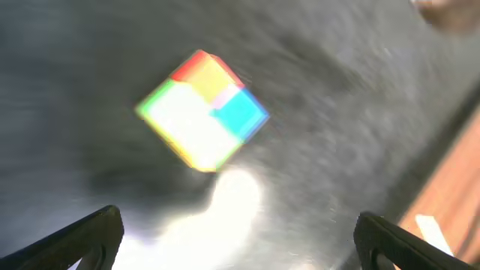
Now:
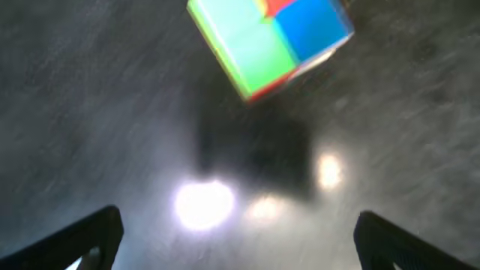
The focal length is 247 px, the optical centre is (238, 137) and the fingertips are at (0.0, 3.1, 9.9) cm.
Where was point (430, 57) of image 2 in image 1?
[301, 105]
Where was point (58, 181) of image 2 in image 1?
out of view
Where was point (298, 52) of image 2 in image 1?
[238, 132]
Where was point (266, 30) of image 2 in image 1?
[215, 122]
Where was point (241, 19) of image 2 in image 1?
[195, 117]
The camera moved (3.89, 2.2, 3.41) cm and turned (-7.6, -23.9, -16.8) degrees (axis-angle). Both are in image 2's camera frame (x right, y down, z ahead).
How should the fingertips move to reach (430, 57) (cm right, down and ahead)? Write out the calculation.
In image 1: (301, 105)
Lens distortion: small
With the camera's turn undone = (301, 105) rotated by (7.6, 23.9, 16.8) degrees = (449, 102)
Parallax in y = 102 - 57 = 45 px
Pixels from centre = 102 - 137 = -35 px
Depth = (focal length × move down - pixels from centre × move ahead) / parallax = (247 × 2.2 - (-35) × 3.41) / 45 = (543.4 - (-119.35)) / 45 = 662.75 / 45 = 14.7 cm
Right of the camera ≈ 11.6 cm
Down from the camera ≈ -4.8 cm
From the fingertips = (right, down, depth) - fingertips = (11.6, -4.8, 14.7) - (0.0, 3.1, 9.9) = (11.6, -7.9, 4.8) cm
Between the fingers? no
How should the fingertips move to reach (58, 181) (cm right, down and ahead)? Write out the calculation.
In image 1: out of view, so can't triangulate
Depth ≈ 17.8 cm
Right of the camera ≈ -13.2 cm
Down from the camera ≈ 3.2 cm
From the fingertips = (right, down, depth) - fingertips = (-13.2, 3.2, 17.8) - (0.0, 3.1, 9.9) = (-13.2, 0.1, 7.9) cm
Between the fingers? no
